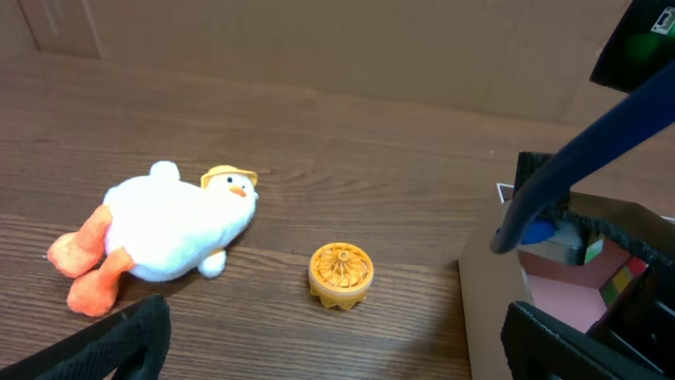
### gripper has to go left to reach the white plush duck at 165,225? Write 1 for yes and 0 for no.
1

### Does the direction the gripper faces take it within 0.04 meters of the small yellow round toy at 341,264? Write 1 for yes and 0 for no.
0

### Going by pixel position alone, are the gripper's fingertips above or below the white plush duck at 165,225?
The gripper's fingertips appear below the white plush duck at 165,225 in the image.

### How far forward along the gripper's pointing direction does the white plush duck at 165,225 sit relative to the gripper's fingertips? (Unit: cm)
The white plush duck at 165,225: 13.0 centimeters.

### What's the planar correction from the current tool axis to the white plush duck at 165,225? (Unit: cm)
The gripper should go 12.0 centimeters left and 5.3 centimeters down.

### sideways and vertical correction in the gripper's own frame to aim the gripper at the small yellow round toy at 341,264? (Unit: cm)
Go 0.2 centimeters right and 10.2 centimeters down.

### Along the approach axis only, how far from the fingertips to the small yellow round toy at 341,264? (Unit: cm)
15.1 centimeters ahead.

